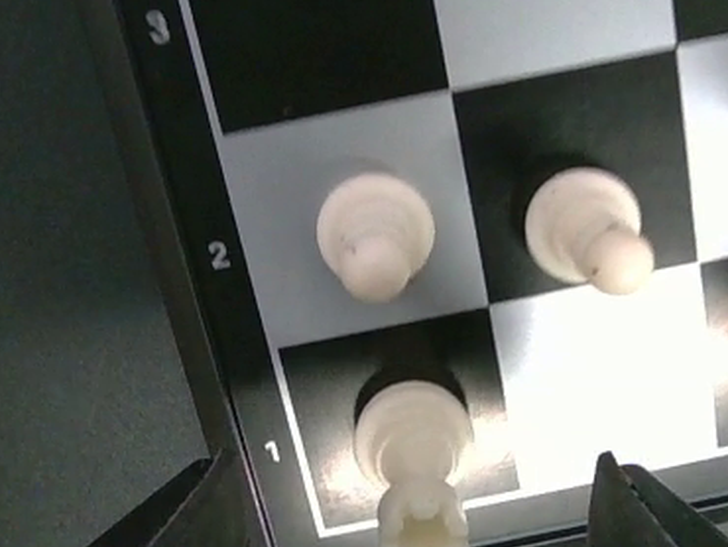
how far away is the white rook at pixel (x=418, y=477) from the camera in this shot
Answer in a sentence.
That's 10.2 cm.
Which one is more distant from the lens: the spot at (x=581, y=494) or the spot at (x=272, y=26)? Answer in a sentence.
The spot at (x=581, y=494) lies farther out.
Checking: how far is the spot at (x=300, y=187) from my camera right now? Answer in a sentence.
The depth is 10.7 cm.
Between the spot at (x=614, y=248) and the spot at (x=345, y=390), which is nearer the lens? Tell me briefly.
Looks like the spot at (x=614, y=248).
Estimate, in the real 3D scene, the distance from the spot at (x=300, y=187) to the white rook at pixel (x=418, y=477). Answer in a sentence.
My estimate is 4.2 cm.
